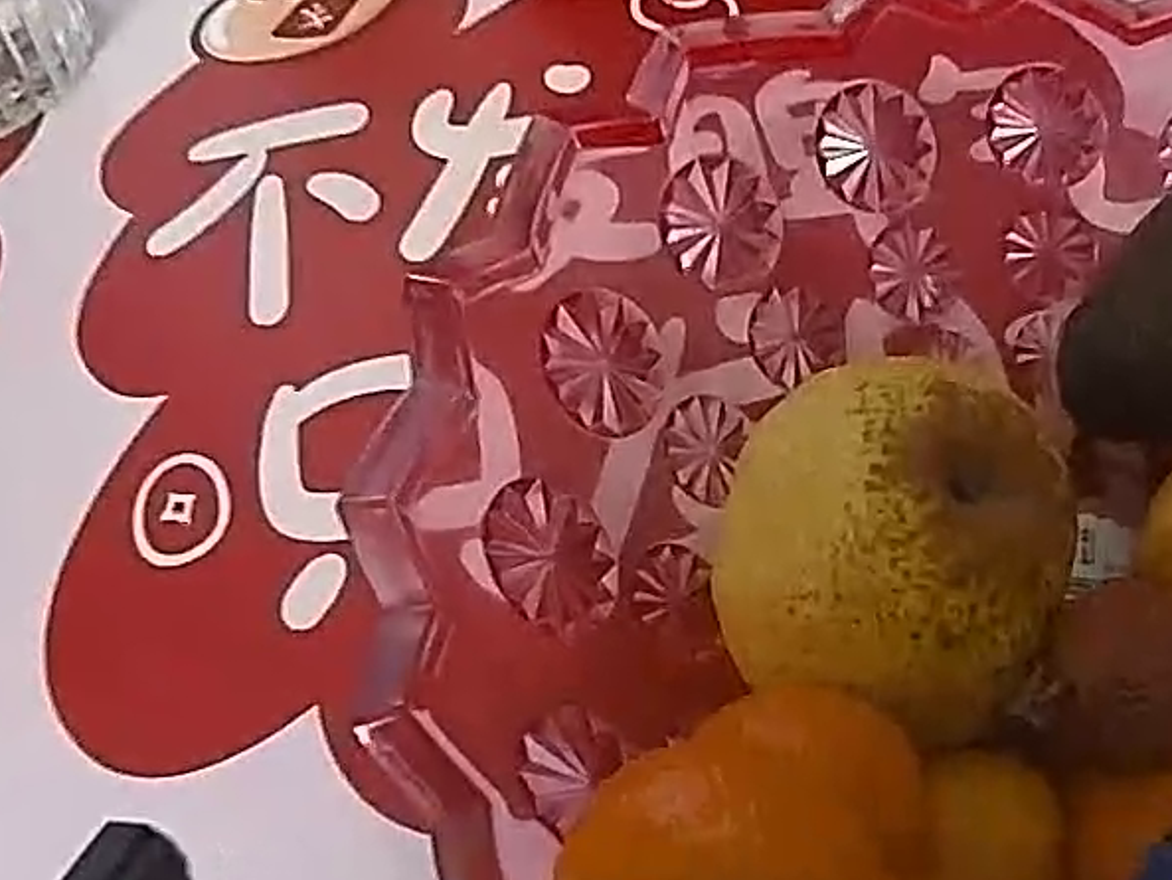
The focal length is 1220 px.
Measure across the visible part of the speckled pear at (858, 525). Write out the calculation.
Real size ~ 5.9 cm
Edges: (732, 481), (1062, 597)
Size in the image = sqrt((1062 - 732)**2 + (597 - 481)**2) = 350 px
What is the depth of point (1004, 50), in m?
0.256
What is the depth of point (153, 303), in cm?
30.3
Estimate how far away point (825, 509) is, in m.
0.190
